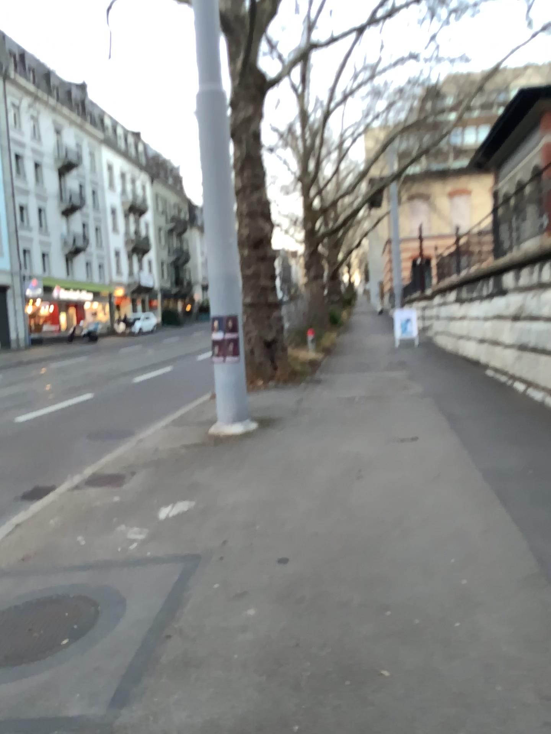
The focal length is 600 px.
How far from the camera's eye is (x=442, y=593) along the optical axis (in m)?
3.15

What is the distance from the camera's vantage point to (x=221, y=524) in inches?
175

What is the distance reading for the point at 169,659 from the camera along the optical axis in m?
2.78

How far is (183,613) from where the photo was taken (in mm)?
3197

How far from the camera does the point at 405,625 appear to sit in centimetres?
288

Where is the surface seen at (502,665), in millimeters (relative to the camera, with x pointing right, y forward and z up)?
(949, 2516, -1276)

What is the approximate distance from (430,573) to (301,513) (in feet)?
4.31

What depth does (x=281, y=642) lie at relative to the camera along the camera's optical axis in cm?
283

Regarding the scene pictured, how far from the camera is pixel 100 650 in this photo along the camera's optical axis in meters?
2.93

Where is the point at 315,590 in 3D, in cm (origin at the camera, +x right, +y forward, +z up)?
(23, 330, -127)

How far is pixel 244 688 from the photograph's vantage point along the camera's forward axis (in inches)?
98.9

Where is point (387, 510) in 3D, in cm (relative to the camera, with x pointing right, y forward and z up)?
(82, 439, -110)

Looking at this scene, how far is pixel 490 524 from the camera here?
3965 millimetres

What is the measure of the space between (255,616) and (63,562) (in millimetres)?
1609
